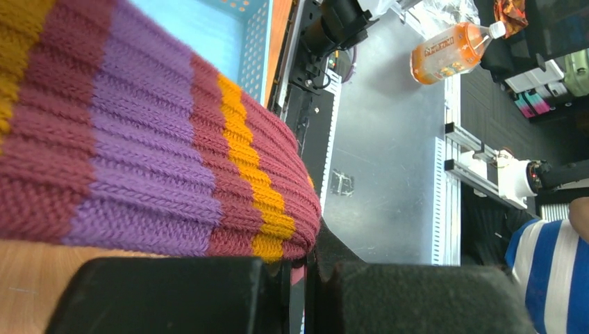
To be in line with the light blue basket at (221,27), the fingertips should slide 129 mm left.
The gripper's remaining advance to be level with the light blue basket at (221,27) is 390 mm.
